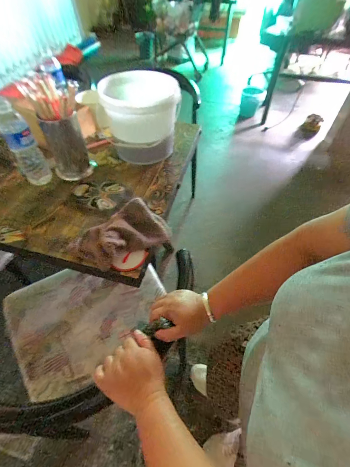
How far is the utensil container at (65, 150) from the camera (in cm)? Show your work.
Edge pixels: (58, 119), (77, 180)
Actual size ~ 18.6 cm
Size in the image = sqrt((77 - 58)**2 + (180 - 119)**2) = 64 px
Focal length ~ 240 px
Distance from the camera = focal length * actual size / size in the image = 240 * 18.6 / 64 = 69.8 cm
